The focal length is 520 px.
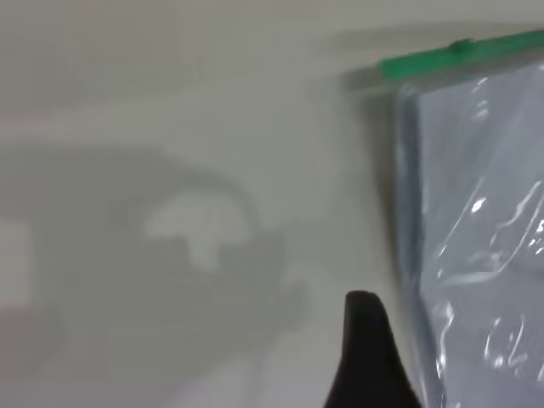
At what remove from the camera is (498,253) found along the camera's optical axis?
32.2 centimetres

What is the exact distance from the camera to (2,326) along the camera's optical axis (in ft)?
0.80

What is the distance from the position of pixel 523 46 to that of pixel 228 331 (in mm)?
246

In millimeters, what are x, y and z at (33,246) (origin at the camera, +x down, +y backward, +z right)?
(17, -250, -116)

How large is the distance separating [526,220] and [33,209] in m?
0.28

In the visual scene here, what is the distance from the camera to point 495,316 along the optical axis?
0.32m

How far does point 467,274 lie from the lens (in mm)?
316

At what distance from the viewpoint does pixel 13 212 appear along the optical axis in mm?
247

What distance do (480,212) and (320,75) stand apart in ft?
0.42

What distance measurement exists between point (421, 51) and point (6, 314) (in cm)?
26.8

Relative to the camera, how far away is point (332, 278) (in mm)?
297

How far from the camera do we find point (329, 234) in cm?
29.7

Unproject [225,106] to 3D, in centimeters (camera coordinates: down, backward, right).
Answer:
(-5.6, -28.1, -2.8)

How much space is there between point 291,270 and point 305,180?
5.1cm

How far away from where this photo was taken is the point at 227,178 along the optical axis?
280mm

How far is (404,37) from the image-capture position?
315mm

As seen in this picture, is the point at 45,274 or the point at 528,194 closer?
the point at 45,274

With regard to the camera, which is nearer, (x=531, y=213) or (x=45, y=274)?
(x=45, y=274)

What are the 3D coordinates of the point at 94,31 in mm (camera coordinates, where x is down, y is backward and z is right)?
(-89, -262, -91)
